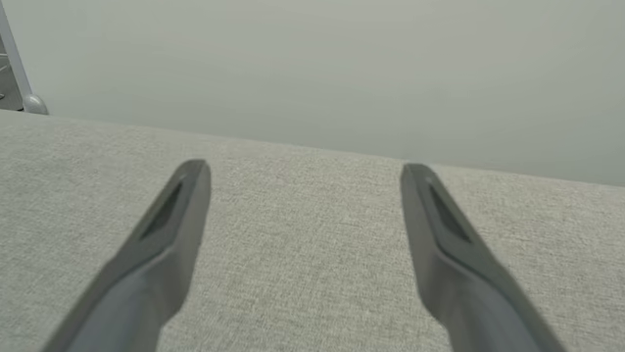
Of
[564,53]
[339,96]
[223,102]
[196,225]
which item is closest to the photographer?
[196,225]

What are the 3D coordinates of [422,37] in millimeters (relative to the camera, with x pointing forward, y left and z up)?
(485, -112, 141)

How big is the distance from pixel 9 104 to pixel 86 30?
877mm

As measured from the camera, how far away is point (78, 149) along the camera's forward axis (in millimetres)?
357

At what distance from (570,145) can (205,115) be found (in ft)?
1.418

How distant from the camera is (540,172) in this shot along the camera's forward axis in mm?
521

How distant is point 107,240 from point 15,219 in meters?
0.067

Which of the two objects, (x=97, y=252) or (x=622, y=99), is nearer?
(x=97, y=252)

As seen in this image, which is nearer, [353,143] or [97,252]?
[97,252]

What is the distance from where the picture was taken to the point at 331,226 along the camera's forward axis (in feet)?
0.889

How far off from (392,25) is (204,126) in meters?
0.293

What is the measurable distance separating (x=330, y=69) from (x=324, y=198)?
0.909 feet

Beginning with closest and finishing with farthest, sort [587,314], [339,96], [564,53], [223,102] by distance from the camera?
1. [587,314]
2. [564,53]
3. [339,96]
4. [223,102]

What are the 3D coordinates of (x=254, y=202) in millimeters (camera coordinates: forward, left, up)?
(291, 35, -16)

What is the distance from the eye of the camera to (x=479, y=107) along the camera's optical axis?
0.506m

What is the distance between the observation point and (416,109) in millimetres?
530

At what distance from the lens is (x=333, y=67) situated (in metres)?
0.537

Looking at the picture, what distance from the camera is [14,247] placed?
0.254 meters

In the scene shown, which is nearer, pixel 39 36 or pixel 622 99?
pixel 622 99

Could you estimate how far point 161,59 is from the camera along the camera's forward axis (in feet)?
2.013

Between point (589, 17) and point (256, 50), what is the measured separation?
1.117 feet

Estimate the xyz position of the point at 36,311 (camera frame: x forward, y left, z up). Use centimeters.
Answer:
(21.7, 12.5, -6.2)

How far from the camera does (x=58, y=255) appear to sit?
0.815ft
